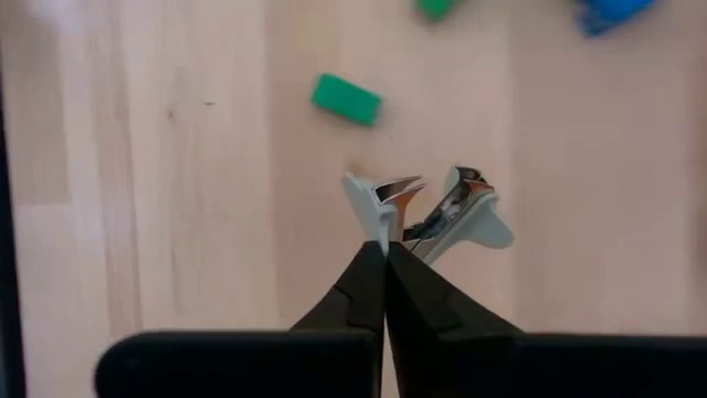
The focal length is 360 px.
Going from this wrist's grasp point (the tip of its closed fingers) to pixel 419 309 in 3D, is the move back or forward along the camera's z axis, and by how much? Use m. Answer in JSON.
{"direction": "back", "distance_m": 0.042}

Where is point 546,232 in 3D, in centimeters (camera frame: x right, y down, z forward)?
(10.8, 1.9, 19.9)

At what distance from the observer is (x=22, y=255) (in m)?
0.237

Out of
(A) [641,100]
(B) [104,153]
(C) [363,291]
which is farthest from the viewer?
(B) [104,153]

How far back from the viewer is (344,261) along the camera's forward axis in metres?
0.213

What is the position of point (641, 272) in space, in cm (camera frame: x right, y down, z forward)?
(15.8, 4.0, 19.4)

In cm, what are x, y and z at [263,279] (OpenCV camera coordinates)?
(-5.4, 4.9, 21.9)

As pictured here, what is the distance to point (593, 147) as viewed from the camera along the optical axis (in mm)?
193

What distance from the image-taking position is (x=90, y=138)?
22.7 centimetres

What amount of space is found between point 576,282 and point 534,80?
0.114 metres

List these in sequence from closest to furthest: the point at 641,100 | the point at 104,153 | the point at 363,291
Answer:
the point at 363,291, the point at 641,100, the point at 104,153

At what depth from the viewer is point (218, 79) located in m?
0.215

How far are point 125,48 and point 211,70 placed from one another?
2.32 inches

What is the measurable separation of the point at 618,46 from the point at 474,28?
76mm

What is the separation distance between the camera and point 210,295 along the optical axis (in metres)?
0.224

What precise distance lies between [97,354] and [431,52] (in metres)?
0.285

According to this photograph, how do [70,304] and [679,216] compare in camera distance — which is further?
[70,304]

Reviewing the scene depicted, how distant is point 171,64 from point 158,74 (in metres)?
0.011

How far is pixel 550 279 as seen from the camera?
20.0cm

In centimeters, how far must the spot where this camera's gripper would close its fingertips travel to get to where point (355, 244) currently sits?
10.3

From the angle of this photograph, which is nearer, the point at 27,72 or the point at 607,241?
the point at 607,241

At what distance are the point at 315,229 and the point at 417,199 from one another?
0.204ft

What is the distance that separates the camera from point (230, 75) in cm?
21.4

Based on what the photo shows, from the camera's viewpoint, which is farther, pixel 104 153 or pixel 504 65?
pixel 104 153

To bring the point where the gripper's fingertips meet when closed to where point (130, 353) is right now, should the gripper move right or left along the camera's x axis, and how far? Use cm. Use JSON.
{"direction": "left", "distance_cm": 3.1}

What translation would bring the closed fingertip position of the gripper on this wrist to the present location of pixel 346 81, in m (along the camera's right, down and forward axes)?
(-0.014, -0.081, 0.083)

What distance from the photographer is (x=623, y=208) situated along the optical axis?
193 millimetres
